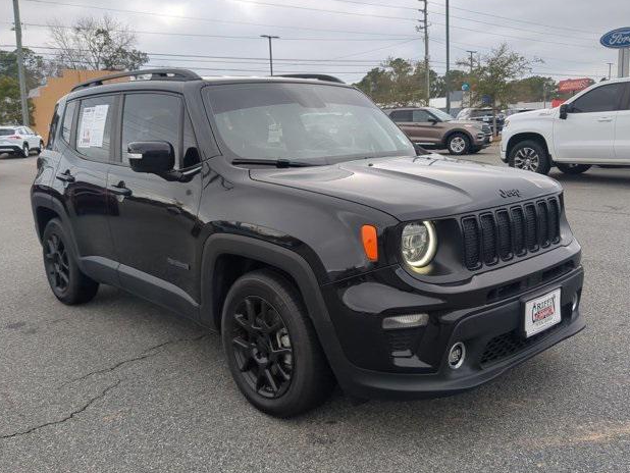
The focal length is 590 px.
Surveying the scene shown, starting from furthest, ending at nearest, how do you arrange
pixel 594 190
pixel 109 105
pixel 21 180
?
pixel 21 180 → pixel 594 190 → pixel 109 105

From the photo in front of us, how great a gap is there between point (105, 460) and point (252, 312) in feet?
3.19

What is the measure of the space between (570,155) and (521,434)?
9.67 metres

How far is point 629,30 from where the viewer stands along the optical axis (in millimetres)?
18370

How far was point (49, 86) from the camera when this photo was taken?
5206cm

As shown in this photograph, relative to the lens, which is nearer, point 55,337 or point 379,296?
point 379,296

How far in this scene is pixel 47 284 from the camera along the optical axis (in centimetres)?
585

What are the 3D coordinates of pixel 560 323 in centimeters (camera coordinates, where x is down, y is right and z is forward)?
(46, 129, 312)

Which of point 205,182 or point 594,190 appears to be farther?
point 594,190

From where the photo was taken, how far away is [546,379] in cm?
335

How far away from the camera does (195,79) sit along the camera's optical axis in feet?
12.2

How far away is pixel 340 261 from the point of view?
2617 millimetres

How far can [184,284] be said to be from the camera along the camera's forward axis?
353cm

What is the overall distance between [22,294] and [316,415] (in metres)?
3.71

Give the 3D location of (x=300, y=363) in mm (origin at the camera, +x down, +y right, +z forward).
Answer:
(604, -70, 2823)

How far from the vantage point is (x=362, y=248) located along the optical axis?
2.59m

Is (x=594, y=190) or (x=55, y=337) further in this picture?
(x=594, y=190)

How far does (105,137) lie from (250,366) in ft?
7.10

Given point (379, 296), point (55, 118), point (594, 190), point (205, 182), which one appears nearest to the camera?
point (379, 296)

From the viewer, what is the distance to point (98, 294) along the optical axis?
5.43m

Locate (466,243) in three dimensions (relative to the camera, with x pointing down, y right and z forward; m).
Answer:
(0.03, 0.69, 2.69)

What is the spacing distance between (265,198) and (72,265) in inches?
99.3

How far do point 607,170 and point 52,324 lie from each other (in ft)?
42.3
